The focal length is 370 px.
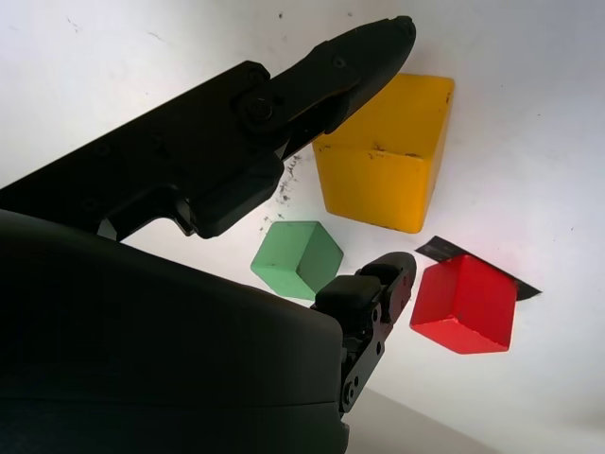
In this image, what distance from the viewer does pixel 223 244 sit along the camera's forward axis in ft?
1.345

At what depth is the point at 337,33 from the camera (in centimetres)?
15.8

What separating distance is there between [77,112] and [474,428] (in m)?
0.829

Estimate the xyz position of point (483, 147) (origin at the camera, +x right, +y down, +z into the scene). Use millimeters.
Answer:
(82, -38, 174)

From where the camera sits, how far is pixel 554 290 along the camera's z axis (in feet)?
0.805

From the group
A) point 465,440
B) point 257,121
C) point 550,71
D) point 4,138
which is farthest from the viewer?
point 465,440

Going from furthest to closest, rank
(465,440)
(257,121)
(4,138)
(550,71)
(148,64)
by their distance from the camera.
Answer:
(465,440) → (4,138) → (148,64) → (550,71) → (257,121)

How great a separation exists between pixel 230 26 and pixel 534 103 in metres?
0.139

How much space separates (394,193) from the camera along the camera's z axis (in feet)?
0.494

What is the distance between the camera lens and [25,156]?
434 mm

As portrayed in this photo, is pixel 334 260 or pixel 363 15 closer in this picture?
pixel 363 15

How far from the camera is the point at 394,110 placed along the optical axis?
14.7cm

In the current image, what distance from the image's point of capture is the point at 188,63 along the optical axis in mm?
206

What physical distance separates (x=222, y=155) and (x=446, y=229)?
7.37 inches

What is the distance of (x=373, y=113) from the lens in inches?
5.80

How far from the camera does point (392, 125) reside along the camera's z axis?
14.2 centimetres

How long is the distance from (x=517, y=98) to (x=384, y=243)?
14.8 cm

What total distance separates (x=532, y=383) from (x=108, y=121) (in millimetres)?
490

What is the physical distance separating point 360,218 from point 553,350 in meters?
0.260

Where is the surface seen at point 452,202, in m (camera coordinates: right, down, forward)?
(0.082, -0.015, 0.214)

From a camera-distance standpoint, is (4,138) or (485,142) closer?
(485,142)

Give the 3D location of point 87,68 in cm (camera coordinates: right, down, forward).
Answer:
(-14.9, -10.6, 24.6)

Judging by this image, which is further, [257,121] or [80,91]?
[80,91]
